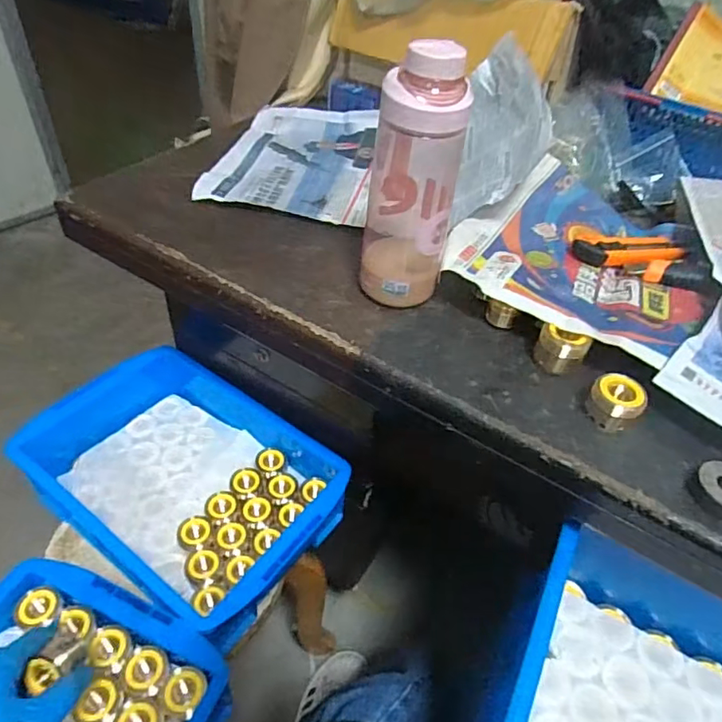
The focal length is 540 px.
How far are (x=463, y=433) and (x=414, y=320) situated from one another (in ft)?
0.374

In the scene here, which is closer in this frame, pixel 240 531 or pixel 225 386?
pixel 240 531

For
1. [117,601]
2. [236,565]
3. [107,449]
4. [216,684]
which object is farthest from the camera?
[107,449]

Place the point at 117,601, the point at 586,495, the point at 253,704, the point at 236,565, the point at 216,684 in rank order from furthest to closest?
the point at 253,704 → the point at 236,565 → the point at 117,601 → the point at 216,684 → the point at 586,495

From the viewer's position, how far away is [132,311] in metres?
1.592

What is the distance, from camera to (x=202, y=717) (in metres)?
0.453

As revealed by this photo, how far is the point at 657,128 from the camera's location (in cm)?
69.0

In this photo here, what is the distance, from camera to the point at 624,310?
19.16 inches

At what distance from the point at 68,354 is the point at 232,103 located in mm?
900

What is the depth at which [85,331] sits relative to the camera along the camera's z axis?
59.34 inches

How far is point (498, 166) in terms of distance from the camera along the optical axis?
0.608 meters

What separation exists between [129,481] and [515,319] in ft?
1.672

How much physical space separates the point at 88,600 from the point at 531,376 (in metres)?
0.469

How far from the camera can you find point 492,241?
550 mm

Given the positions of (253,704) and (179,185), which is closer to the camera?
(179,185)

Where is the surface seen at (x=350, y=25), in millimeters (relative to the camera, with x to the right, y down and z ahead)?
(-15, -462, 740)

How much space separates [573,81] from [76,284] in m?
1.543

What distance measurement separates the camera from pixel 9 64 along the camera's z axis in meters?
1.662

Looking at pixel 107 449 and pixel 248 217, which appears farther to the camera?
pixel 107 449

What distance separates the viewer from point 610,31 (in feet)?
2.212

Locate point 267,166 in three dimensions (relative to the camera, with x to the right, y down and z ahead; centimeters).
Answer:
(-11.9, -24.7, 68.6)

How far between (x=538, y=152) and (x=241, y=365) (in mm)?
429

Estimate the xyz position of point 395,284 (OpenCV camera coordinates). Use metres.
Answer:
(0.031, -0.069, 0.488)
